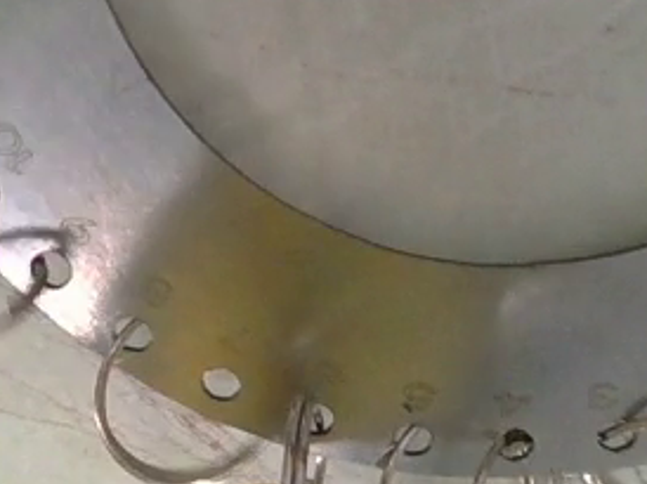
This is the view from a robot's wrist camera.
Give me the range from the camera to the point at (289, 50).
a: 9.5 centimetres b: 5.3 centimetres

a

What depth would a depth sensor at the camera report for the point at (244, 50)?
a: 5.5 centimetres b: 9.6 centimetres

b

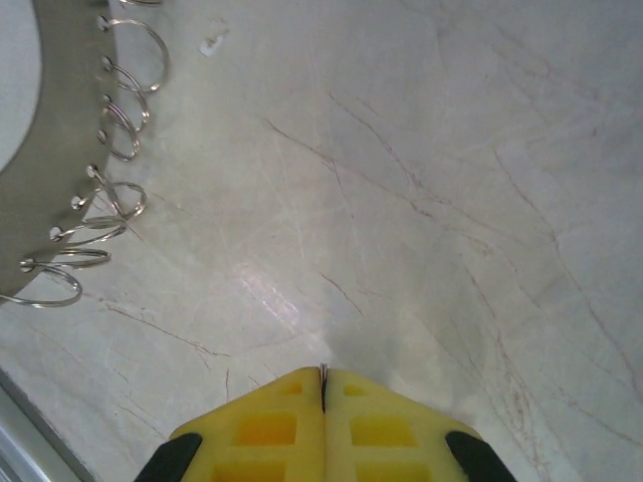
Give me the range from the camera to the point at (273, 145).
a: 17.9 centimetres b: 12.6 centimetres

b

What depth would a depth sensor at the camera report for the point at (513, 70)?
a: 15.5 centimetres b: 7.1 centimetres c: 10.5 centimetres d: 4.8 centimetres

c

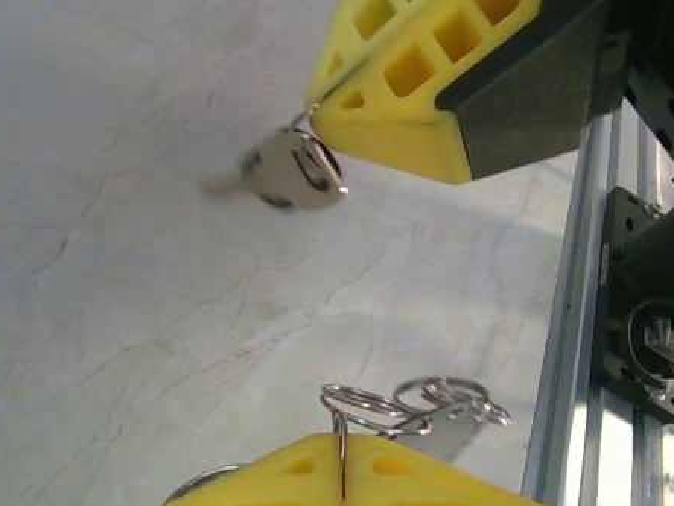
Give me the range from the camera to the point at (540, 336).
a: 34.6 centimetres b: 19.2 centimetres

a

What depth would a depth sensor at the camera report for the point at (338, 300)?
a: 45.0 centimetres b: 30.4 centimetres

b

